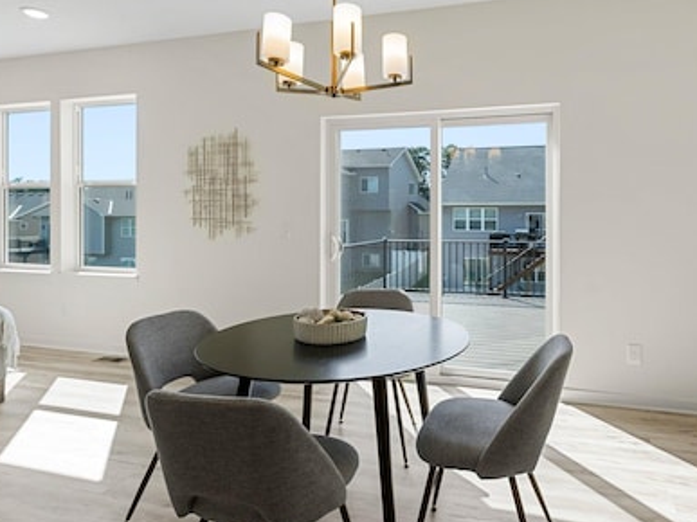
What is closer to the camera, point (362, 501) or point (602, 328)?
point (362, 501)

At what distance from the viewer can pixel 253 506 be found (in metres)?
1.45

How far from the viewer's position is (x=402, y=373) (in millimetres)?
1634

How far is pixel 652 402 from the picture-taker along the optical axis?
3.11m

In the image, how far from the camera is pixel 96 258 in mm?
5383

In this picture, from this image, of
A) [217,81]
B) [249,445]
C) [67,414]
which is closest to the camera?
[249,445]

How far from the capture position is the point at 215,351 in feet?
6.61

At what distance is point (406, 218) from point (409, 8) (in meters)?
1.51

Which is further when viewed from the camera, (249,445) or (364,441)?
(364,441)

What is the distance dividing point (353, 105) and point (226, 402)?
2950 mm

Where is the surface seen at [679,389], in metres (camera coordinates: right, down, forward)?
(2.07, 0.81, 3.03)

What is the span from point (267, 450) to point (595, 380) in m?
2.62

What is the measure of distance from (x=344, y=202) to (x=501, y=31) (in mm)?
1720

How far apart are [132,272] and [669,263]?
173 inches

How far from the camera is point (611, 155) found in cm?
311

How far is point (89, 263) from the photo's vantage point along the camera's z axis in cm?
543

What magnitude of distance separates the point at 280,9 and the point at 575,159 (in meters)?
2.36

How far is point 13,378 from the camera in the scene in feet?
14.7

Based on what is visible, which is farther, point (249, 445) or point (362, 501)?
point (362, 501)

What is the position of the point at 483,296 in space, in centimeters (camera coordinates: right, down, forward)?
(101, 26, 378)

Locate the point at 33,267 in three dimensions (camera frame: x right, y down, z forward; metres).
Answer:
(-2.97, 0.03, 5.66)

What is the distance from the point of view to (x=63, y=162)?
5249 millimetres

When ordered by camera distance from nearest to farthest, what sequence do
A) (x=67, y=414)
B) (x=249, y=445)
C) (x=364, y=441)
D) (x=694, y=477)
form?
(x=249, y=445)
(x=694, y=477)
(x=364, y=441)
(x=67, y=414)
